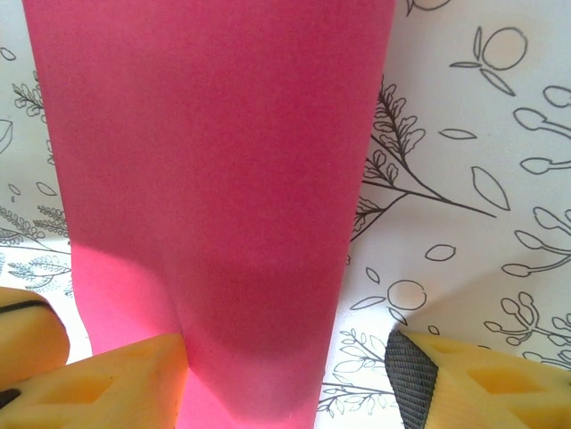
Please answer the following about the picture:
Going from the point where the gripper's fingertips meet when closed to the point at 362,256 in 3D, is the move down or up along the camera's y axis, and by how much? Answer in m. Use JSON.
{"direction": "up", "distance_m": 0.025}

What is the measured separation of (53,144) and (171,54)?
50mm

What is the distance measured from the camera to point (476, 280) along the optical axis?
7.8 cm

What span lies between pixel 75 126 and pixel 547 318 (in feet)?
0.403

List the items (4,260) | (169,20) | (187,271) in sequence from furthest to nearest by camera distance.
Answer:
(4,260) → (187,271) → (169,20)

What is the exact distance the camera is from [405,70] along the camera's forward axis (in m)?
0.066

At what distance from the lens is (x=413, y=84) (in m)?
0.067

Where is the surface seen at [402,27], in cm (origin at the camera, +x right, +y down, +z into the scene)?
(2.1, -3.4, 6.3)

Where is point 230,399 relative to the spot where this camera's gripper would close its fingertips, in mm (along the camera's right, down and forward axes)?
(-18, 18, 8)

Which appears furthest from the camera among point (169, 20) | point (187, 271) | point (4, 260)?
point (4, 260)

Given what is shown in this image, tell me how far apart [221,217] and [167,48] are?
3.7cm

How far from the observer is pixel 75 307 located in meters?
0.122

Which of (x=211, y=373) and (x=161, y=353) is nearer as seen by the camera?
(x=161, y=353)

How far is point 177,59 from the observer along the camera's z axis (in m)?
0.071

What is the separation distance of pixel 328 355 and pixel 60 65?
103 millimetres

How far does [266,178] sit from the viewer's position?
0.233 feet

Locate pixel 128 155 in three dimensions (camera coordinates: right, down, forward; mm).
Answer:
(-40, -14, 86)

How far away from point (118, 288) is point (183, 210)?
44mm

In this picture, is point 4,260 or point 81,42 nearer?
point 81,42

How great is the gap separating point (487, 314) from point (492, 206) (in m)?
0.027

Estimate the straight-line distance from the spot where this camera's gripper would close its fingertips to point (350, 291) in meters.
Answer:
0.022

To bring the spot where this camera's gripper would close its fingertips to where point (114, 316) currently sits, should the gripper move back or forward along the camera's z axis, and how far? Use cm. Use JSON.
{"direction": "forward", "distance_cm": 2.2}

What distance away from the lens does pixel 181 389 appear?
8.9 cm

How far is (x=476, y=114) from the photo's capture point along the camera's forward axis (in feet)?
0.215

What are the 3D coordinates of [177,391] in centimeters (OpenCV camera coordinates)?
(-2.8, 4.4, 8.6)

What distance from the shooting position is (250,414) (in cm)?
10.1

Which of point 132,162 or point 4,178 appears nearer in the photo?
point 132,162
